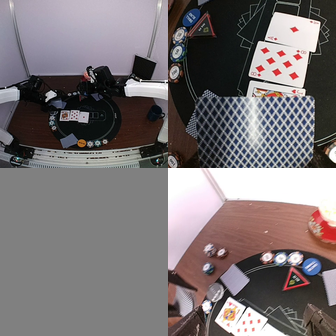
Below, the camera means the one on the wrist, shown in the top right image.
Input: How far must the end effector travel sideways and vertically to aim directly at the grey-blue-backed playing card seen at (254, 132) (millimeters)?
Output: 3mm to the left / 35mm up
Input: Find the depth of the grey-blue-backed playing card seen at (254, 132). I need it in millimeters.
Output: ~62mm
